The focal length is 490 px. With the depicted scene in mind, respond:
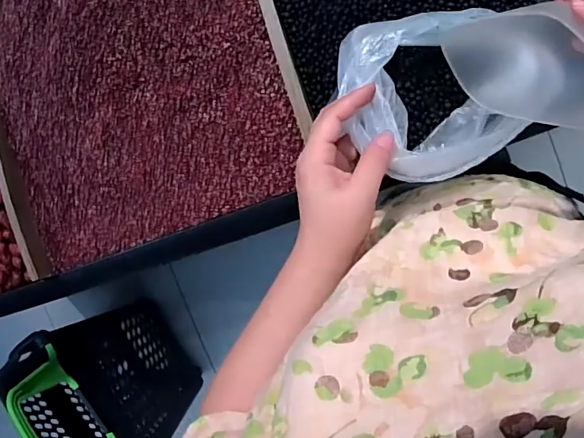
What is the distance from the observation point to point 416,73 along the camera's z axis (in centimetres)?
44.6

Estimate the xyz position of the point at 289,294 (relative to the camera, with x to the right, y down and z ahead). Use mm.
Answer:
(-3, 58, 374)

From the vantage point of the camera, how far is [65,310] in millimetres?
1551

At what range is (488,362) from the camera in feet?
0.771

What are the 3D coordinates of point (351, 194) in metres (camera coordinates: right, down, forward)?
(0.043, -0.018, 0.347)

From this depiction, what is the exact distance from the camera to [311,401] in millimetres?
247

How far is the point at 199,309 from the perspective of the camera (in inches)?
59.78

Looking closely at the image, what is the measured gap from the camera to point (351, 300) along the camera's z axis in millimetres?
307

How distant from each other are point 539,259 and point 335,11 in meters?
0.310

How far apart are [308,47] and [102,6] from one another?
237 millimetres

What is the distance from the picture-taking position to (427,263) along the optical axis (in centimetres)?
34.0

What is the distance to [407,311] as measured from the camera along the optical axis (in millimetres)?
288

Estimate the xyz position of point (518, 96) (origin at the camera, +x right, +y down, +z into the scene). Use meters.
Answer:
(0.213, -0.115, 0.414)

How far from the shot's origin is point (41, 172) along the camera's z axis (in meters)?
0.563
